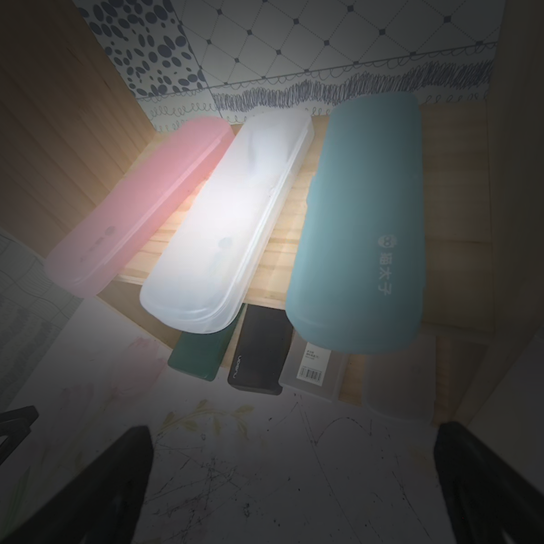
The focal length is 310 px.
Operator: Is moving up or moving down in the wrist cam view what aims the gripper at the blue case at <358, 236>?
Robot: up
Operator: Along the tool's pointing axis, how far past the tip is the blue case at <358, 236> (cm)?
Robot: 11.0 cm
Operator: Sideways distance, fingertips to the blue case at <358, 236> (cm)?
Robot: 4.0 cm right
